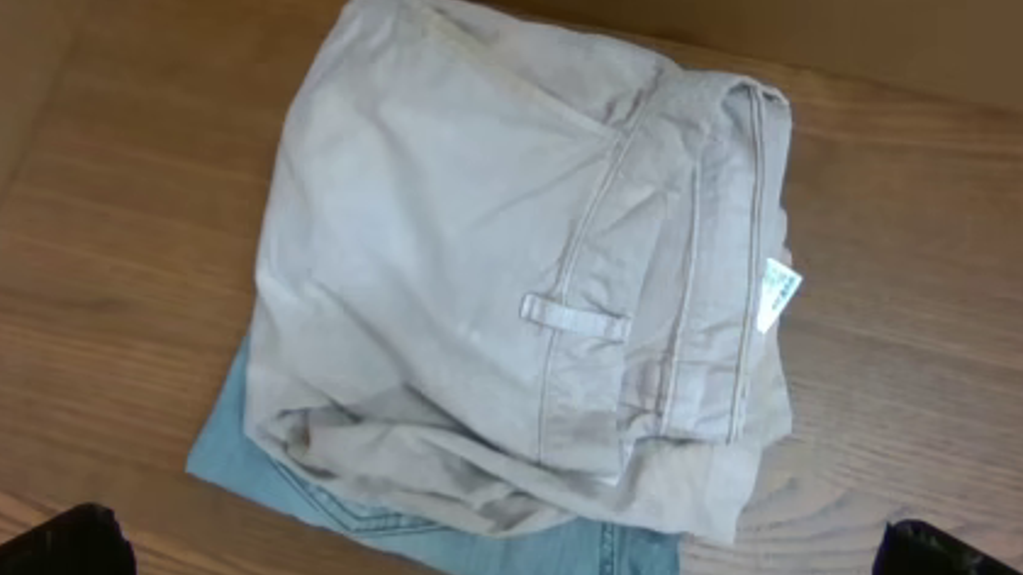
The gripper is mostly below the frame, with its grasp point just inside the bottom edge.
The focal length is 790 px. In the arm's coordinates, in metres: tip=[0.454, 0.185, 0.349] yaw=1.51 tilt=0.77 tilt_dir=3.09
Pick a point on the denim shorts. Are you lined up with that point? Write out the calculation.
Denim shorts: at (449, 542)
Where the gripper would land if lowered straight down: (506, 534)
Gap right in the picture ≈ -0.029 m
Gap up in the picture ≈ -0.004 m
Picture right, in the arm's axes = (cos(yaw), sin(yaw)) = (cos(1.51), sin(1.51)) = (0.061, 0.998)
Picture up, in the arm's axes = (-sin(yaw), cos(yaw)) = (-0.998, 0.061)
Move = gap right × picture right + gap up × picture up = -0.029 × (0.061, 0.998) + (-0.004) × (-0.998, 0.061) = (0.002, -0.029) m
New position = tip + move = (0.454, 0.185) + (0.002, -0.029) = (0.456, 0.156) m
Length of the move = √(0.002² + (-0.029)²) = 0.029 m
Lined up (within 0.02 m)? 0.029 ≥ 0.02, so no
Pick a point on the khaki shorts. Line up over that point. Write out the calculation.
Khaki shorts: at (500, 293)
Where the gripper would land if lowered straight down: (506, 534)
Gap right in the picture ≈ -0.004 m
Gap up in the picture ≈ 0.116 m
Picture right, in the arm's axes = (cos(yaw), sin(yaw)) = (cos(1.51), sin(1.51)) = (0.061, 0.998)
Picture up, in the arm's axes = (-sin(yaw), cos(yaw)) = (-0.998, 0.061)
Move = gap right × picture right + gap up × picture up = -0.004 × (0.061, 0.998) + 0.116 × (-0.998, 0.061) = (-0.116, 0.003) m
New position = tip + move = (0.454, 0.185) + (-0.116, 0.003) = (0.338, 0.188) m
Length of the move = √((-0.116)² + 0.003²) = 0.116 m
Lined up to begin with (within 0.02 m)? 0.116 ≥ 0.02, so no
